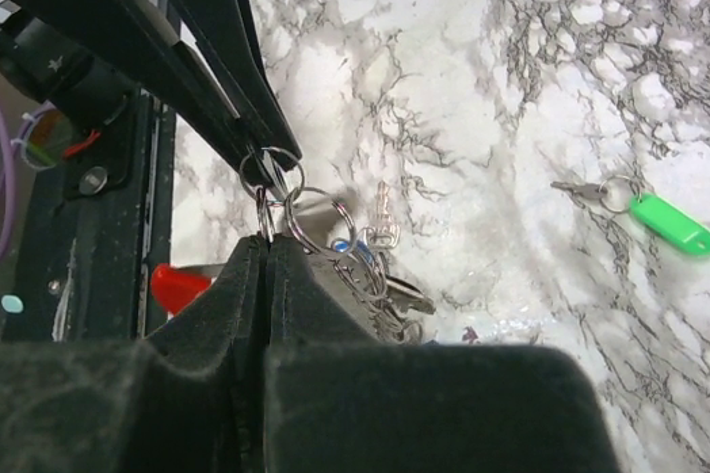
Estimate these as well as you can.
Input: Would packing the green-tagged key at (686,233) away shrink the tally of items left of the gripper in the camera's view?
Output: No
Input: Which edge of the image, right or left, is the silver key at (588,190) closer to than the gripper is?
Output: Right
